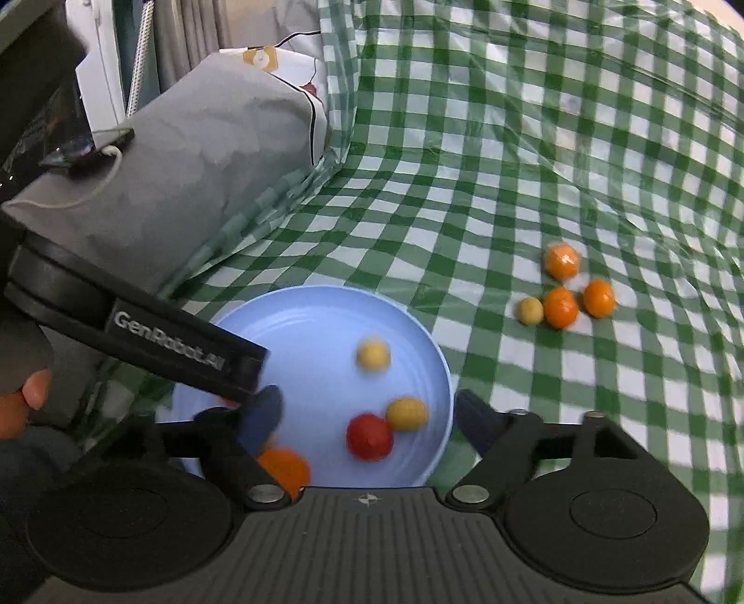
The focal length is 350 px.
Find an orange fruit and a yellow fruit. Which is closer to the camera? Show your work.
Orange fruit: pixel (559, 303), depth ≈ 28.3 cm
Yellow fruit: pixel (407, 414), depth ≈ 21.8 cm
Comparison: 21.8 < 28.3
Closer to the camera: yellow fruit
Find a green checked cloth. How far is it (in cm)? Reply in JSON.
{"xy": [494, 131], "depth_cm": 44.9}
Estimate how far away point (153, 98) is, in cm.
57.6
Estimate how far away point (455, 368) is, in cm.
26.9
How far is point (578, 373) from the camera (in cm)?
25.9
